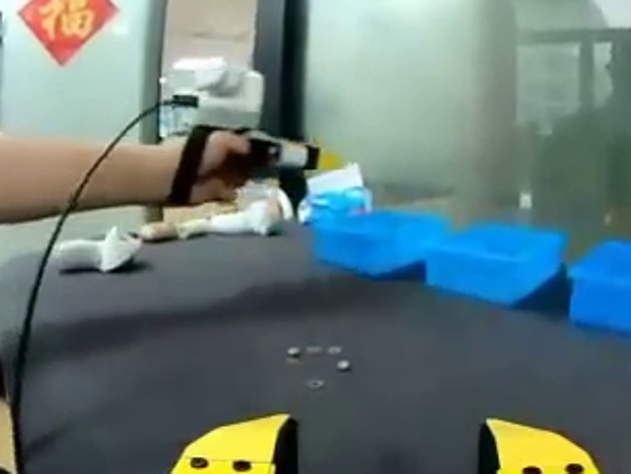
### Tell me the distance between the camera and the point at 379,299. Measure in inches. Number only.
17.6

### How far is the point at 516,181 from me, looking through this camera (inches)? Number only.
26.0

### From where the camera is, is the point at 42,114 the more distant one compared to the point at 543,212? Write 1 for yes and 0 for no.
1

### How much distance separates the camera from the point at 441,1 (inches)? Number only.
27.5

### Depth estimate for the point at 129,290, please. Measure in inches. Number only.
18.9

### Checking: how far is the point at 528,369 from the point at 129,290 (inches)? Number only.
16.6

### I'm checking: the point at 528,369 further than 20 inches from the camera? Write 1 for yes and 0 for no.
0

